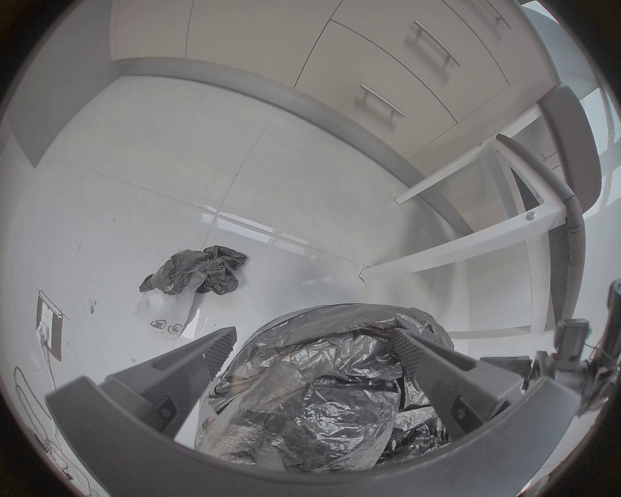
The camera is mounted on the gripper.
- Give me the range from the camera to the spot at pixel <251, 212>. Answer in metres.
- ~0.343 metres
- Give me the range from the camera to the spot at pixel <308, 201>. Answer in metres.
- ~0.414 metres
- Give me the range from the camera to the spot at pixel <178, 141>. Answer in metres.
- ~0.303 metres
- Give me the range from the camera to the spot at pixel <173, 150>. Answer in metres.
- ~0.293 metres
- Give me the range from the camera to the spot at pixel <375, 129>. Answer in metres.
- ~0.450 metres
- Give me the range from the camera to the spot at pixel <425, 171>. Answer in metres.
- ~0.537 metres
